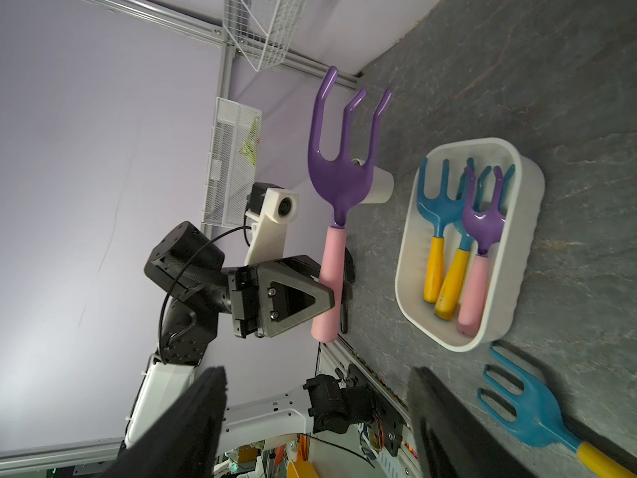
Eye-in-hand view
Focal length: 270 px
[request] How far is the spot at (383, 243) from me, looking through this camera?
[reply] 23.7 inches
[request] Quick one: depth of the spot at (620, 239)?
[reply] 10.0 inches
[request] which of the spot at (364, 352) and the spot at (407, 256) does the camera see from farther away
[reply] the spot at (364, 352)
